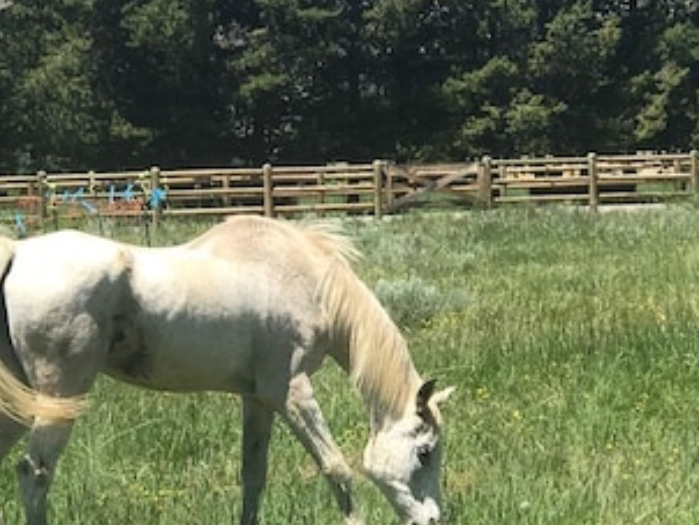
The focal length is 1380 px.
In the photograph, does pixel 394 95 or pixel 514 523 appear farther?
pixel 394 95

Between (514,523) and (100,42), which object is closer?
(514,523)

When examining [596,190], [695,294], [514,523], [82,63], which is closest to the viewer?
[514,523]

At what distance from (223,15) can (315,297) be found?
44.6 metres

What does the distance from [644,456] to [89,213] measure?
2262 cm

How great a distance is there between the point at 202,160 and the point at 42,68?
6.57 meters

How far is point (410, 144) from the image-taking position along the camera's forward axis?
50702mm

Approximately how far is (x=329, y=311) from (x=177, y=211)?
23.7 metres

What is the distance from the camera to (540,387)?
1017 cm

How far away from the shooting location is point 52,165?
46943mm

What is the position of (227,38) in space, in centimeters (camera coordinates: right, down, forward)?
(-439, -810, 4995)

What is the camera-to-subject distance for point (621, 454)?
8070 millimetres

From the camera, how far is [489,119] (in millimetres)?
48903

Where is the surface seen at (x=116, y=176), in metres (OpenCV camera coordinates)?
(-5.87, -2.16, 34.70)

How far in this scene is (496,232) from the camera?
25.5 meters

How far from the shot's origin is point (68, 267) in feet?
20.3

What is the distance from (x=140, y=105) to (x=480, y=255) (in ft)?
95.4

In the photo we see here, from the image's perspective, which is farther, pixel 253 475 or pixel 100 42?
pixel 100 42

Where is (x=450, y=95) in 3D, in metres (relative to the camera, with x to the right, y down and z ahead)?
(3.57, -5.92, 49.38)

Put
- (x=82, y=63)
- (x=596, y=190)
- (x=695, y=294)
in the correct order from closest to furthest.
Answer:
(x=695, y=294), (x=596, y=190), (x=82, y=63)

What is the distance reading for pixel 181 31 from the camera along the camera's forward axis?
153ft

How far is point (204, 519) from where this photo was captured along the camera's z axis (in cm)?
685

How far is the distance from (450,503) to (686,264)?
1146 centimetres
